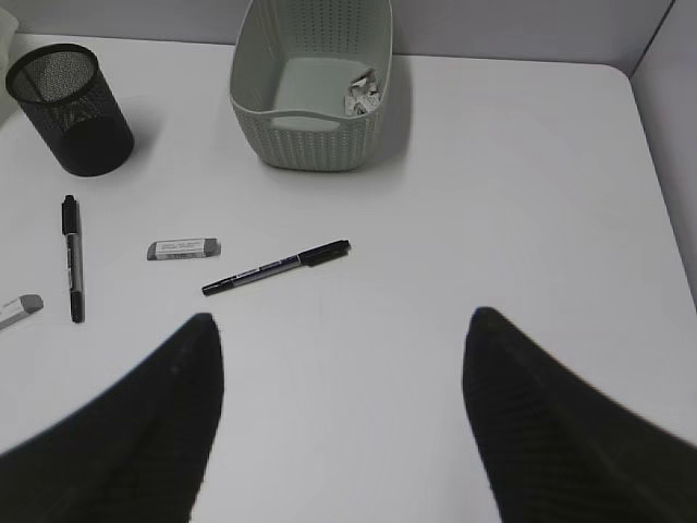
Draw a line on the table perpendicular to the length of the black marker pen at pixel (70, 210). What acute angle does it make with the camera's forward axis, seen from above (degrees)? 73
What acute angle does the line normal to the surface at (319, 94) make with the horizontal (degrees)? 89
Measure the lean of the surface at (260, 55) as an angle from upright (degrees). 11
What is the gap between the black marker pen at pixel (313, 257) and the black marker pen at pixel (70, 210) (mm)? 100
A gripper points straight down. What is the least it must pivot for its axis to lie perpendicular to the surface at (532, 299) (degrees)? 0
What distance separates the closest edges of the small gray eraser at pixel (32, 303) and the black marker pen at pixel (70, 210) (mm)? 23
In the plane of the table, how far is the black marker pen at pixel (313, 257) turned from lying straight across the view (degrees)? 19
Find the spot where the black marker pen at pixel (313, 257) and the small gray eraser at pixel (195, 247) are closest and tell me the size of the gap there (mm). 32
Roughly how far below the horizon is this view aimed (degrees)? 60
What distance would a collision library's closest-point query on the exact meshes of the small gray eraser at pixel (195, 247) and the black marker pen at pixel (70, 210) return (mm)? 55
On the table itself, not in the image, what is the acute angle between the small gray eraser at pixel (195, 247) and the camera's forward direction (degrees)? 87
